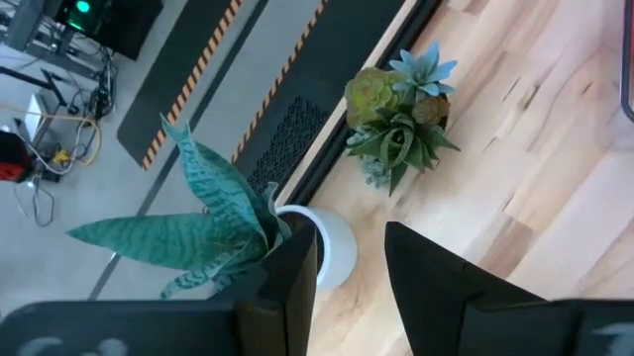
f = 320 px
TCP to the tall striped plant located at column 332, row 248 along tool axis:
7 in
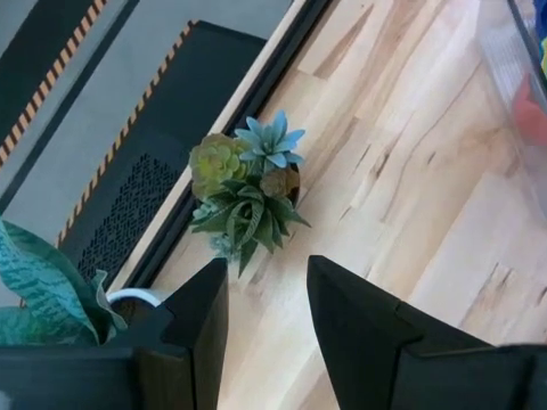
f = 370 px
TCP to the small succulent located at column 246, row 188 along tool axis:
7 in
